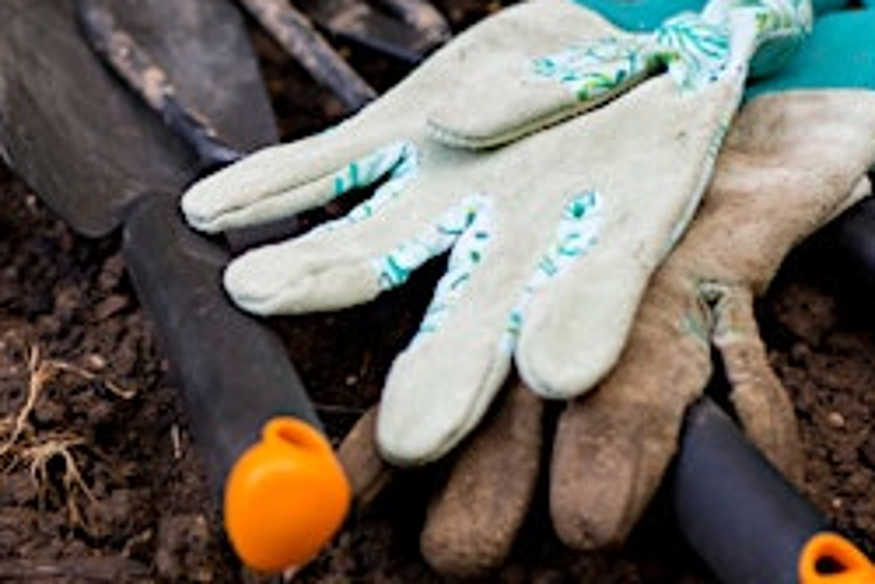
object width the black tool handle at <236, 396> (centimetres) ... 3
distance camera to the garden trowel (centimetres) ... 113
the orange rubber grip at <285, 498> est. width (centimetres) ... 4
camera proximity the orange rubber grip at <285, 498> vs the trowel metal blade ... orange rubber grip
